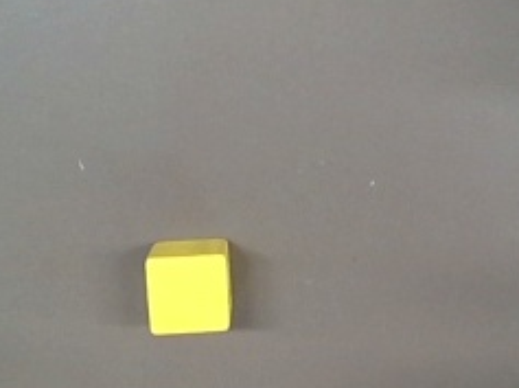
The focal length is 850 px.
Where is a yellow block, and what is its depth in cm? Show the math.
Location: (189, 272)
Endpoints: (186, 242), (191, 332)
Size in pixels = √((191 − 186)² + (332 − 242)²) = 90 px
Real size ≈ 5.6 cm
Depth = focal length × real size / size in pixels = 850 × 5.6 / 90 = 52.9 cm
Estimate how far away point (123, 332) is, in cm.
57.7
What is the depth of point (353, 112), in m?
0.553
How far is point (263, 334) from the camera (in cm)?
58.0
